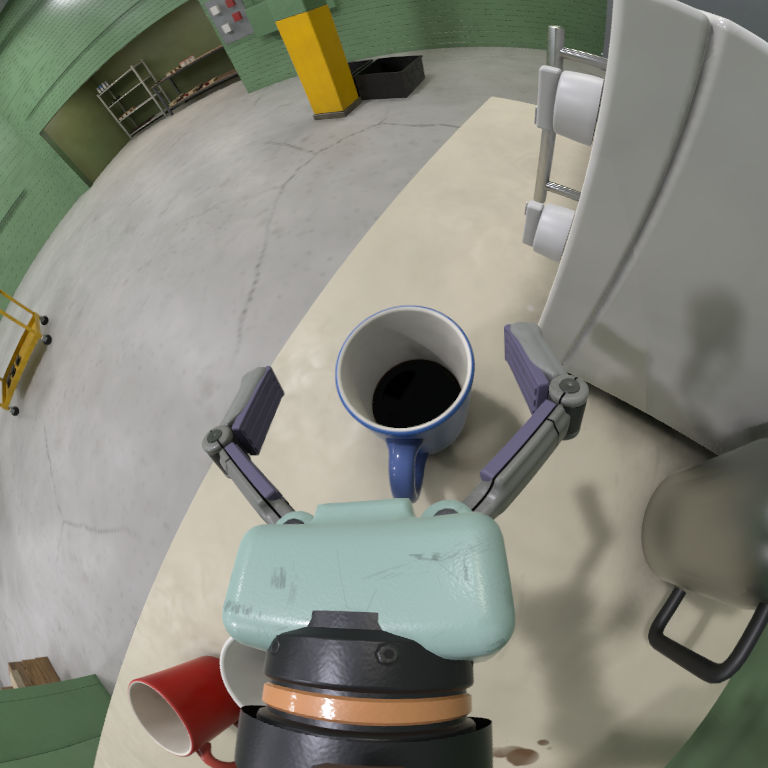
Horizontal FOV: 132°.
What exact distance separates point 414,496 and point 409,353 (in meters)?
0.110

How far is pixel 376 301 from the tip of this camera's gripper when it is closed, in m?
0.204

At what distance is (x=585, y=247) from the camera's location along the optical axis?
13.3 cm

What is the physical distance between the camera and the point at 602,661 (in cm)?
16.2

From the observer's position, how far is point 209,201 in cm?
209.8

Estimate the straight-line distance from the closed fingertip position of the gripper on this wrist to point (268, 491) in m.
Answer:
0.069

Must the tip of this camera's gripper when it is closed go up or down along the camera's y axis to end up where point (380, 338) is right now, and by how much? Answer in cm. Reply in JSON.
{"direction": "up", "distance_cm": 2.1}

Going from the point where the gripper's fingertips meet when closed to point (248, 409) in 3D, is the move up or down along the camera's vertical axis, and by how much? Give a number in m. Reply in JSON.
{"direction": "down", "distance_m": 0.019}

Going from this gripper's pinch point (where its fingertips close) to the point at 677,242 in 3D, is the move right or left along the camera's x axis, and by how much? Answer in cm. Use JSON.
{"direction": "right", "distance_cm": 12.3}

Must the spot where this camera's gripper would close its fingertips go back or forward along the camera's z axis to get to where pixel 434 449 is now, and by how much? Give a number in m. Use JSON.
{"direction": "forward", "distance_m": 0.106}

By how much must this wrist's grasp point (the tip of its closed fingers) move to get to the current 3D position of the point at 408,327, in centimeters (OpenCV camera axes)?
(1.5, -2.7, 8.7)

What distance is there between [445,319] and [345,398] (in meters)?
0.073

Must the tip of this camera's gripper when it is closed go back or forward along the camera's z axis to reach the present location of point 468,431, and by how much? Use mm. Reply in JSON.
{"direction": "forward", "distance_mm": 129}

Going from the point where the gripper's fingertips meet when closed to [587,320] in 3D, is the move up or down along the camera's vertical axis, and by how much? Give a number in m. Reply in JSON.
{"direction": "up", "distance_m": 0.030}

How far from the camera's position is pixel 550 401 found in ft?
0.271

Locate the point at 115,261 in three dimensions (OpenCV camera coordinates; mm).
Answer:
(-2482, -1132, 2238)

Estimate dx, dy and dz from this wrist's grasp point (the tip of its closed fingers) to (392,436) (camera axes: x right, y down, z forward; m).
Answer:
(0.004, 0.038, 0.049)

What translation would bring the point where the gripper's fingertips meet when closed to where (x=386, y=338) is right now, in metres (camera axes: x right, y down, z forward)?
(0.001, -0.021, 0.095)

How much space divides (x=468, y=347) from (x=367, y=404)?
0.301ft

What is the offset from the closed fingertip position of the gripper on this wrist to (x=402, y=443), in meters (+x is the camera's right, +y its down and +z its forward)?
(0.009, 0.042, 0.052)
